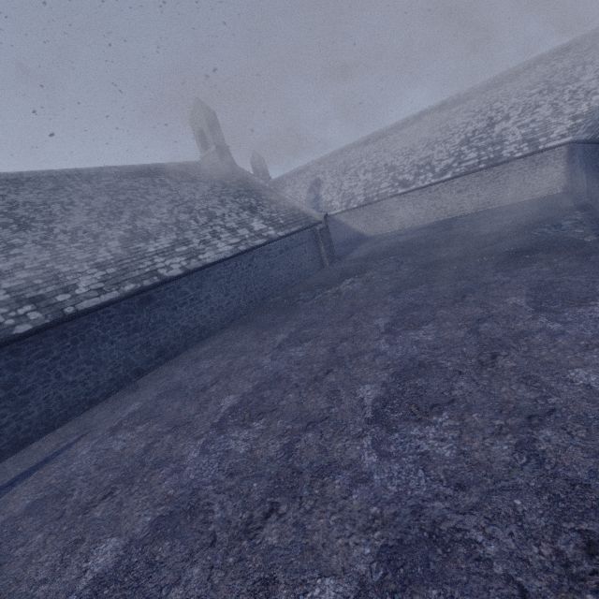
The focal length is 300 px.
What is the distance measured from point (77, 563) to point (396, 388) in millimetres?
5493

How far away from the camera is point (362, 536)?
335cm

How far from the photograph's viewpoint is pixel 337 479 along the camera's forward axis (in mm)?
4148

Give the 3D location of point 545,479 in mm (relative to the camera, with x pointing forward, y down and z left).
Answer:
(3326, 2001, -2729)

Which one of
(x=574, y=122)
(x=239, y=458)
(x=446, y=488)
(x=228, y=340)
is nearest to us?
(x=446, y=488)

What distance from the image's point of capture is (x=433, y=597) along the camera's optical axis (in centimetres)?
269

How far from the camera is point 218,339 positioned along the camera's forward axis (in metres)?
12.0

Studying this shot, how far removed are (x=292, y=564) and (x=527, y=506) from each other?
2579mm

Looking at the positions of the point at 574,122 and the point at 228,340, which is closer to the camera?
the point at 228,340

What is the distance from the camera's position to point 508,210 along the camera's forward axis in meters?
18.8

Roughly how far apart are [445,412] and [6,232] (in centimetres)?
1455

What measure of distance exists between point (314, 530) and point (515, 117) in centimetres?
2737

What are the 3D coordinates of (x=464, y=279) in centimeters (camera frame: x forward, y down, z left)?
(984, -66, -543)

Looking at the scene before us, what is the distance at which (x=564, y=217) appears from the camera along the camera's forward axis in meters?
13.1

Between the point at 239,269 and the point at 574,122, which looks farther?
the point at 574,122

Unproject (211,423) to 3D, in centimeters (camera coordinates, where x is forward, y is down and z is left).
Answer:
(643, 266, 188)

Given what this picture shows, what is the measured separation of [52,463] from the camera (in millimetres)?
6887

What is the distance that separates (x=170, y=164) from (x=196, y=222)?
687 cm

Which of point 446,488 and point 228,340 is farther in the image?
point 228,340

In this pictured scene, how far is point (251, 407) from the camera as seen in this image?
6.54 meters

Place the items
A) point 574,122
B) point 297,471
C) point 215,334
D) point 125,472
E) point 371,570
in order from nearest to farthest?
point 371,570, point 297,471, point 125,472, point 215,334, point 574,122

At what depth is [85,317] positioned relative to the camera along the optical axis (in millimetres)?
9383

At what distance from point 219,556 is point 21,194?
15712 mm
